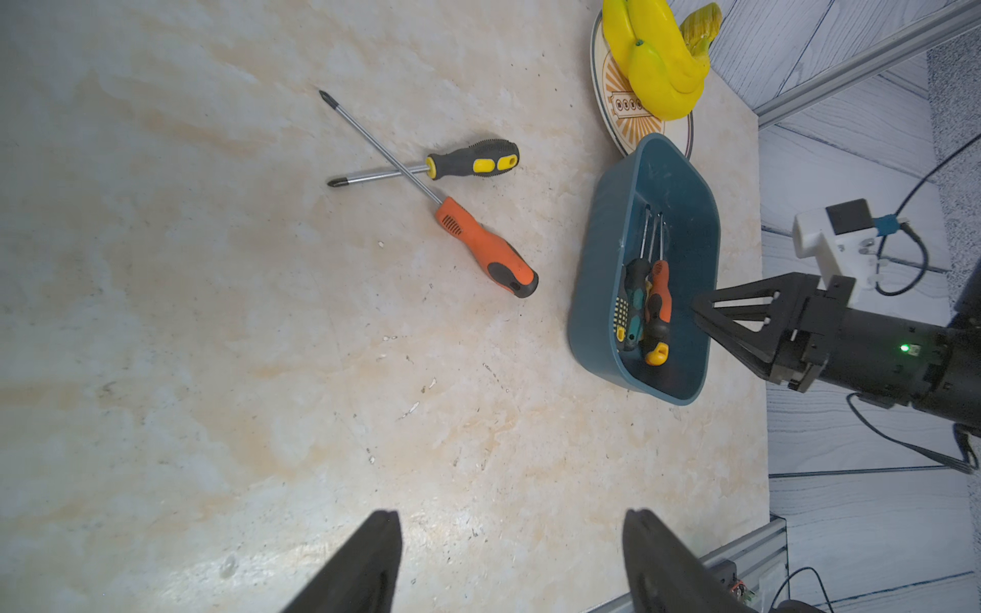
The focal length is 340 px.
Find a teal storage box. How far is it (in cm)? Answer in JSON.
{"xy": [655, 180], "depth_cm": 39.9}
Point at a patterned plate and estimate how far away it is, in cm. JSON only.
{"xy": [628, 120], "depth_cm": 41.6}
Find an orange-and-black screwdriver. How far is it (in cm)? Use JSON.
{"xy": [655, 339], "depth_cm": 36.5}
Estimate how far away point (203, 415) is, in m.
0.189
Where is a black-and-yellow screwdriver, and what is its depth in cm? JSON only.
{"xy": [492, 156], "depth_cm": 28.0}
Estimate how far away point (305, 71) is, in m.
0.228
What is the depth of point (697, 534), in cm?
45.8
